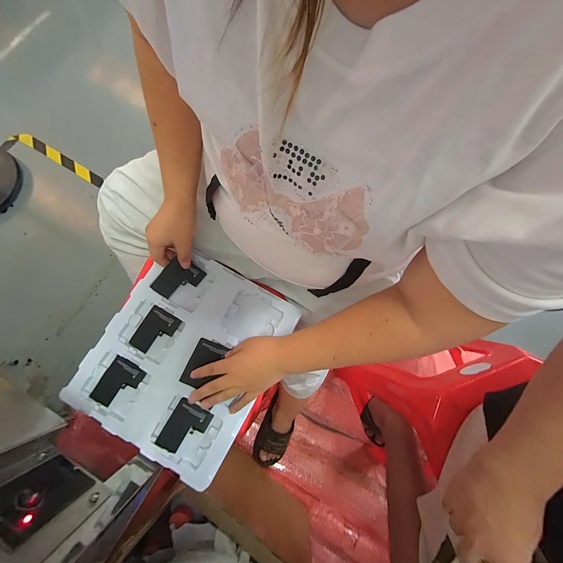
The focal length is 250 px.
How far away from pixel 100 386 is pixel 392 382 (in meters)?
0.596

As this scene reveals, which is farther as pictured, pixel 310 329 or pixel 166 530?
pixel 166 530

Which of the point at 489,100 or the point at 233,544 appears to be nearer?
the point at 489,100

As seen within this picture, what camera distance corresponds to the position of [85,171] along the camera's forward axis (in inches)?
41.74

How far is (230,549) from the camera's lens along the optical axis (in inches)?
19.97

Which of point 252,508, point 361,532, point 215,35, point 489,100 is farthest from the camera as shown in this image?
point 361,532

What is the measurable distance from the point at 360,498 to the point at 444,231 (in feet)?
3.226

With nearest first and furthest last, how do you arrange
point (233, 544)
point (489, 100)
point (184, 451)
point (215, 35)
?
point (489, 100)
point (215, 35)
point (184, 451)
point (233, 544)

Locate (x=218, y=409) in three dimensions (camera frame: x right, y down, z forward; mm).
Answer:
(-104, 210, 404)

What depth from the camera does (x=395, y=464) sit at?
0.525 m

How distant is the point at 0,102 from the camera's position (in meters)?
1.737

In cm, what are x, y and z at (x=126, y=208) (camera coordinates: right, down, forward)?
(-29.1, -13.7, 46.4)

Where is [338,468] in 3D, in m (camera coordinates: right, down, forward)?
(0.186, 0.611, 0.807)

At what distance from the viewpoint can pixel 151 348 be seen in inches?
16.67

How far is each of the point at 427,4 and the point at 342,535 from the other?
1087 mm

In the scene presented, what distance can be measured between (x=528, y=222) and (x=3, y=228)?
1548mm

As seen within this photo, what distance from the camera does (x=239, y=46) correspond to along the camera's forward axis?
140 millimetres

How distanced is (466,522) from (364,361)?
0.221 metres

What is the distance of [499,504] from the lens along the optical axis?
10.09 inches

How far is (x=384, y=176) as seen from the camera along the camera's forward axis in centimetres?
14.7

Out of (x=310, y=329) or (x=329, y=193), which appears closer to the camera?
(x=329, y=193)

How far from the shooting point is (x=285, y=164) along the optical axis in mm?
186

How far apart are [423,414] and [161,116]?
25.62 inches
